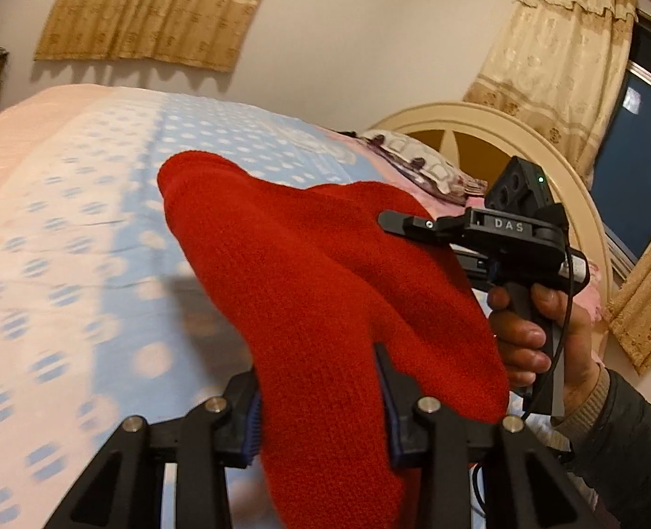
Who is nearer to the camera, the cream headboard at <495, 132> or the spot at <305, 102>?
the cream headboard at <495, 132>

Point to a red knitted garment, then give the depth in cm.
<312, 287>, 10 cm

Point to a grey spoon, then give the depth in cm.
I can't answer that: there isn't a grey spoon in the photo.

